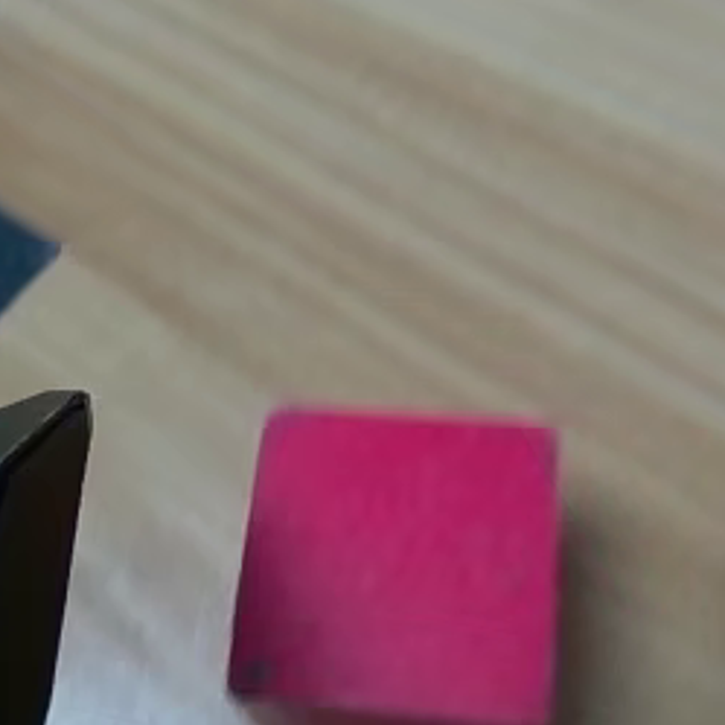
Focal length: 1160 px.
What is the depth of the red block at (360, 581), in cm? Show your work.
Physical size ~ 3.9 cm
Opposite edges: (240, 573), (557, 594)
Size in pixels = sqrt((557 - 240)**2 + (594 - 573)**2) = 318 px
Distance = focal length * physical size / size in pixels = 1160 * 3.9 / 318 = 14.2 cm
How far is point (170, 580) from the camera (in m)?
0.190
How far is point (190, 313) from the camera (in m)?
0.215
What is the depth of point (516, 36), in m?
0.234
